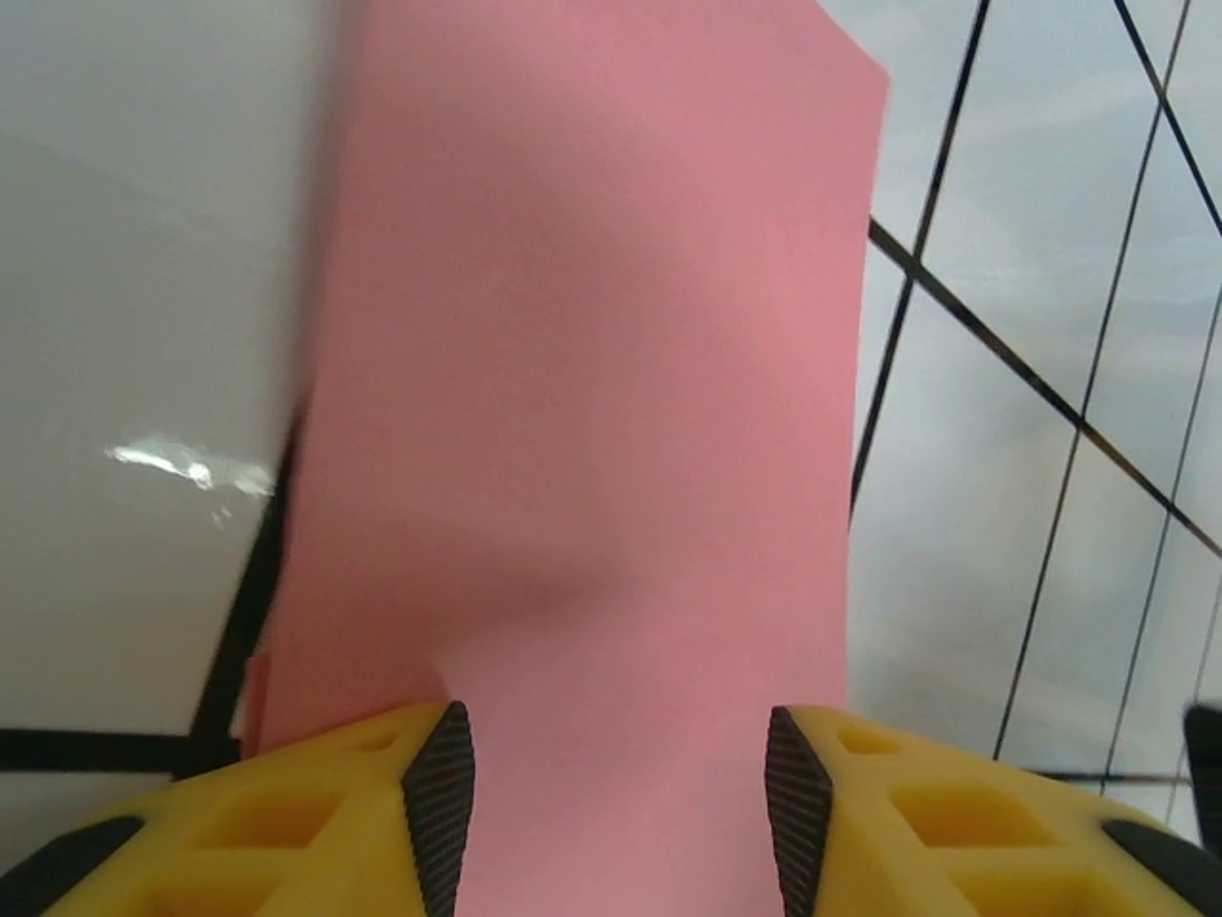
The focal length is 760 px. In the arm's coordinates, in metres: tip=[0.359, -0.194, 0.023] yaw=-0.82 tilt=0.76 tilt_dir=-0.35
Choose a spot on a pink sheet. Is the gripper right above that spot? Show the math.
Pink sheet: at (569, 505)
Where the gripper would land: (557, 702)
Gap right in the picture: about 0.003 m
Gap up in the picture: about 0.028 m
Picture right, in the arm's axes = (cos(yaw), sin(yaw)) = (cos(-0.82), sin(-0.82)) = (0.682, -0.731)
Picture up, in the arm's axes = (-sin(yaw), cos(yaw)) = (0.731, 0.682)
Move = gap right * picture right + gap up * picture up = 0.003 * (0.682, -0.731) + 0.028 * (0.731, 0.682) = (0.023, 0.017) m
Target = tip + move = (0.359, -0.194) + (0.023, 0.017) = (0.382, -0.177) m
Distance to move = sqrt(0.023^2 + 0.017^2) = 0.029 m
Lined up (within 0.02 m)? 0.029 >= 0.02, so no
